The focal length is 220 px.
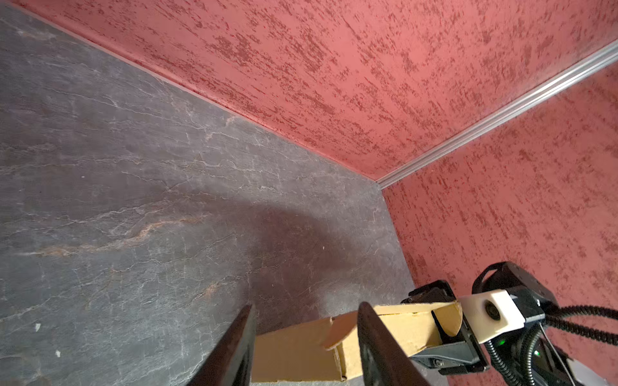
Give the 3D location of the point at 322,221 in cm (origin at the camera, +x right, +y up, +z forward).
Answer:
(4.0, -7.1, 55.6)

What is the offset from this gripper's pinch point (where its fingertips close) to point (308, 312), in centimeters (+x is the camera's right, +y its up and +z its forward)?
(0.4, -16.2, 31.5)

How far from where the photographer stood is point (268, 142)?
542 millimetres

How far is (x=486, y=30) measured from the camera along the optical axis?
0.465 meters

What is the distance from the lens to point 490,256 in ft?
2.272

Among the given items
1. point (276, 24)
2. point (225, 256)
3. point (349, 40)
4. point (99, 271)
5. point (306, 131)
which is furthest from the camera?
point (306, 131)

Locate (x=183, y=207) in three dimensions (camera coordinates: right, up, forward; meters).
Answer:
(-0.188, -0.022, 0.333)

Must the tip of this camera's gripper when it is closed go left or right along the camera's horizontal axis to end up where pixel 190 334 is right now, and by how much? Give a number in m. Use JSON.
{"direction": "left", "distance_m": 0.145}

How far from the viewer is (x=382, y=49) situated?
18.01 inches

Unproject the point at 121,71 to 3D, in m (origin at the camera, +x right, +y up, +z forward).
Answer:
(-0.303, 0.184, 0.356)

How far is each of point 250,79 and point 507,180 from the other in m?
0.819

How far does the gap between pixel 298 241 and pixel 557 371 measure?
0.407 m

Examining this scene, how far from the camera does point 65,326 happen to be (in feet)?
0.683

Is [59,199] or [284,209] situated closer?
[59,199]

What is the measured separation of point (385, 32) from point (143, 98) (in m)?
0.458

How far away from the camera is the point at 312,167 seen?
2.079 feet

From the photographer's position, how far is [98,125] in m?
0.299

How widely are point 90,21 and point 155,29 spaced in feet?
0.295

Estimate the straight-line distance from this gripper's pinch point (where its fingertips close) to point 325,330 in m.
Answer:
0.114

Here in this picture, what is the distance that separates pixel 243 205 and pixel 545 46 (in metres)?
0.798

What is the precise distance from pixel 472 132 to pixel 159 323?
98.0cm

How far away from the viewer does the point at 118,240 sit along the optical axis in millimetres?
262

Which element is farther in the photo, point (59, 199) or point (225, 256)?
point (225, 256)

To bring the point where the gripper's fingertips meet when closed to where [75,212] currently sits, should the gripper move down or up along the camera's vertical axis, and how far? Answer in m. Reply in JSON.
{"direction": "up", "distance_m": 0.028}

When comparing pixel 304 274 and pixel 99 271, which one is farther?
pixel 304 274

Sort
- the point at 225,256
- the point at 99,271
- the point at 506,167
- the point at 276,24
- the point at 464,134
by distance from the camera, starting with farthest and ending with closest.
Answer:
the point at 464,134 → the point at 506,167 → the point at 276,24 → the point at 225,256 → the point at 99,271

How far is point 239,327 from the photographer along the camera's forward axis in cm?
7.8
